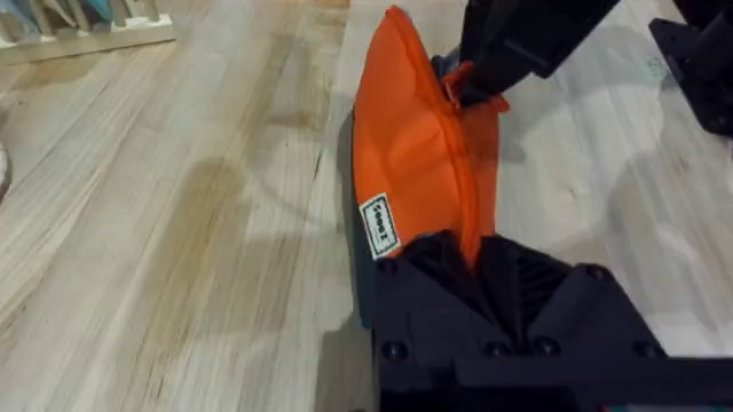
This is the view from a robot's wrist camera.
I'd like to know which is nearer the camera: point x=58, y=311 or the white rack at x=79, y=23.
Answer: point x=58, y=311
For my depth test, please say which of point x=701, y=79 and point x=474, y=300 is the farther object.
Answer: point x=701, y=79
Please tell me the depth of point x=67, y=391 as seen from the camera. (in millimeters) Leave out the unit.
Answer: 204
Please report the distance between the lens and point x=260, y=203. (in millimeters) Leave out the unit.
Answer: 285
